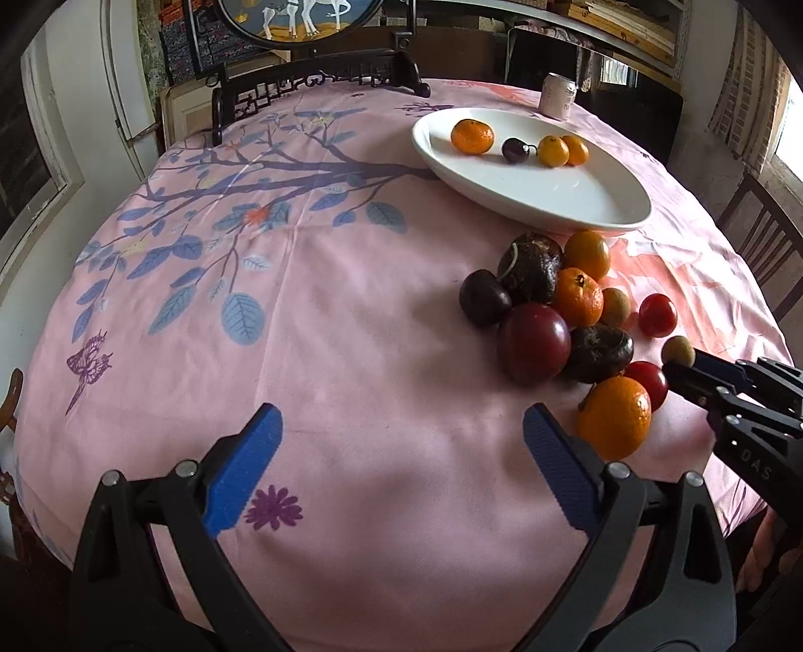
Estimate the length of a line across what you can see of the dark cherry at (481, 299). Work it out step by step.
True span ≈ 2.5 cm
Edges: (465, 313), (501, 285)
Span in the image = √((501 - 465)² + (313 - 285)²) = 46 px
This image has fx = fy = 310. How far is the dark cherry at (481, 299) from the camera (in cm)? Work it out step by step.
Distance = focal length · true span / span in the image = 310 · 2.5 / 46 = 16.8 cm
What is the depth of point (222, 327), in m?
0.166
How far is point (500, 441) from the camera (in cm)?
13.2
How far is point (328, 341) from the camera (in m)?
0.163
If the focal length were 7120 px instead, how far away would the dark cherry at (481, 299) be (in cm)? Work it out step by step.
Distance = focal length · true span / span in the image = 7120 · 2.5 / 46 = 387.0 cm
